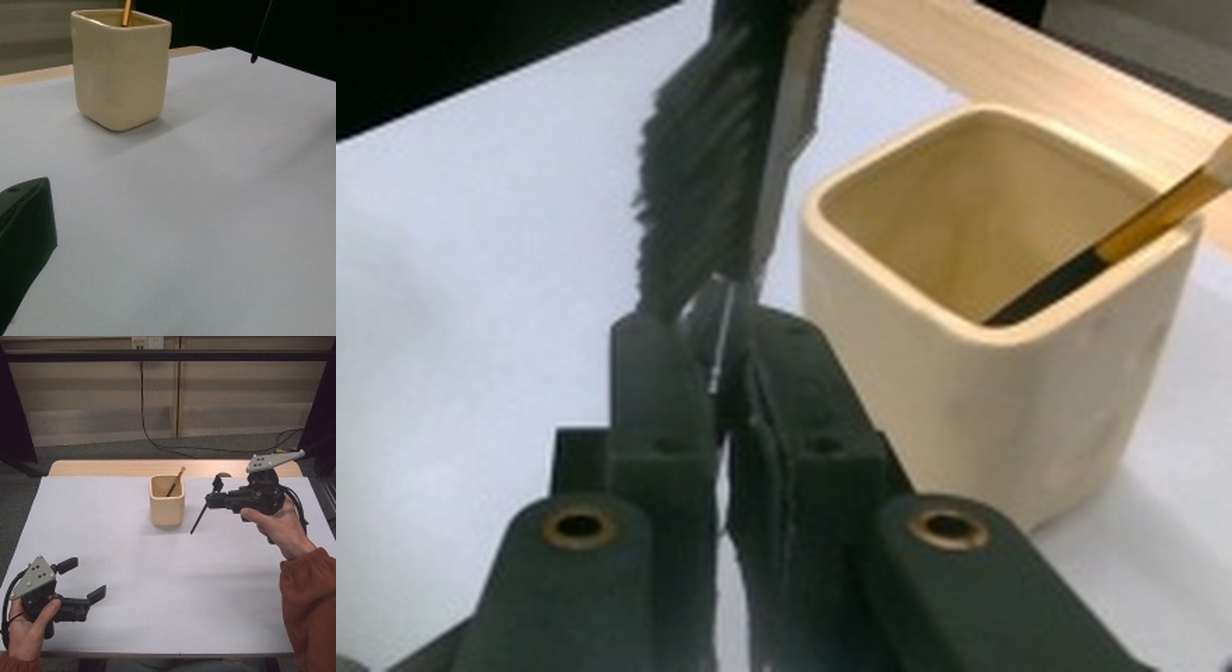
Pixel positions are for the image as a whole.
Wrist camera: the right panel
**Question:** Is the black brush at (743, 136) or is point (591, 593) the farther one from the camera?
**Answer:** That would be the black brush at (743, 136).

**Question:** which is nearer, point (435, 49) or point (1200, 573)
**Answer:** The nearer one is point (1200, 573).

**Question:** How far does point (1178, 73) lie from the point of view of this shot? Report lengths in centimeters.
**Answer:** 163.8 centimeters or so.

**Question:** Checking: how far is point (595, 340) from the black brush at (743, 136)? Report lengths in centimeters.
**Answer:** approx 29.7 centimeters

